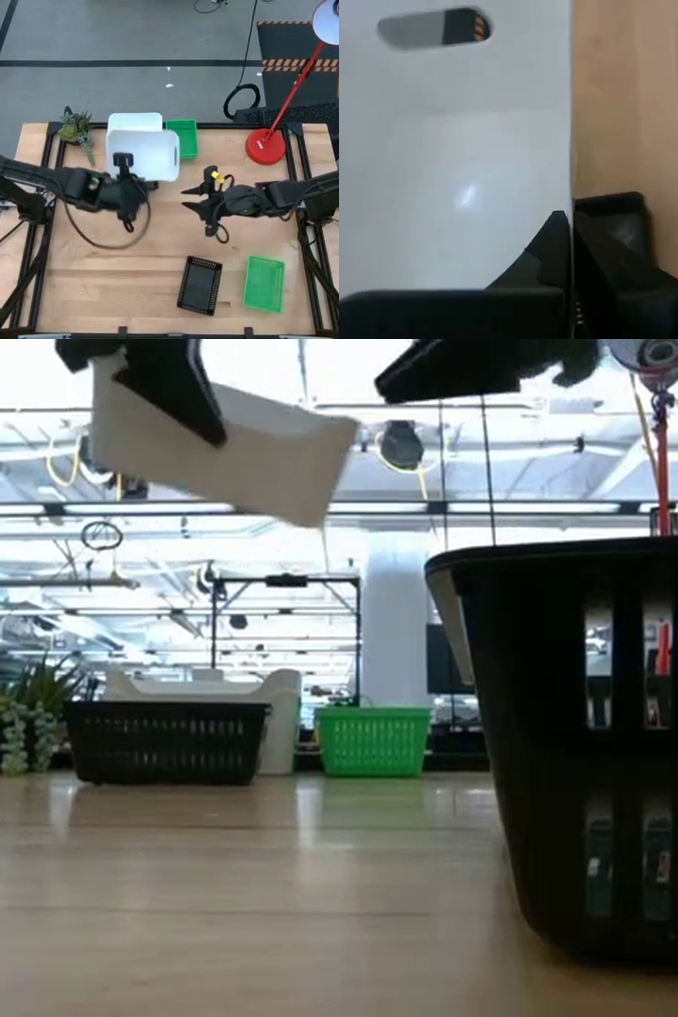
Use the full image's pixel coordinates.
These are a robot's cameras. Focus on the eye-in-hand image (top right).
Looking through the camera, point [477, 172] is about 21.2 cm away.
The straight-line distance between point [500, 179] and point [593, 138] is 22.2 cm.
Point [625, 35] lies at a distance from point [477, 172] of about 28.9 cm.
